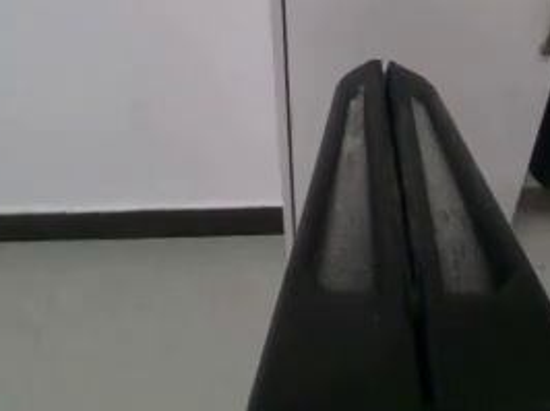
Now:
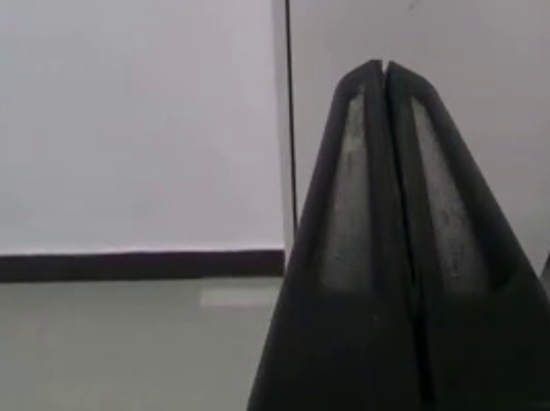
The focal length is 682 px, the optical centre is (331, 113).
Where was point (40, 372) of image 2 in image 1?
[54, 321]
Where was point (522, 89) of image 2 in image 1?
[491, 22]
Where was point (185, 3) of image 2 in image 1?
out of view
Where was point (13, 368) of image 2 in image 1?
[29, 318]
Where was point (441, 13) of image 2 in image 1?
out of view
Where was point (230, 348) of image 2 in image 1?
[233, 297]
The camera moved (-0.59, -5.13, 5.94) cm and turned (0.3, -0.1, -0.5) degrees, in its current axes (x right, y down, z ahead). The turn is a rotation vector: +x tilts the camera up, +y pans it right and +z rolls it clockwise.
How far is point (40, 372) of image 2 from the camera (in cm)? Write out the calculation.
Same point in image 1: (54, 321)
Lens distortion: small
With the camera's turn undone = (54, 321) rotated by (-0.3, 0.1, 0.5) degrees = (53, 322)
Parallax in y = 322 - 372 = -50 px
Pixels from centre = 322 - 113 = 209 px
Depth = (focal length · move down - pixels from centre · move ahead) / parallax = (682 · (-5.13) - 209 · 5.94) / (-50) = (-3498.66 - 1241.46) / (-50) = -4740.12 / (-50) = 94.8 cm
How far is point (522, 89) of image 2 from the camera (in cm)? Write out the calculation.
Same point in image 1: (491, 22)
Lens distortion: small
With the camera's turn undone = (491, 22) rotated by (-0.3, 0.1, 0.5) degrees = (493, 27)
Parallax in y = 27 - 89 = -62 px
Pixels from centre = 27 - 113 = -86 px
Depth = (focal length · move down - pixels from centre · move ahead) / parallax = (682 · (-5.13) - (-86) · 5.94) / (-62) = (-3498.66 - (-510.84)) / (-62) = -2987.82 / (-62) = 48.2 cm
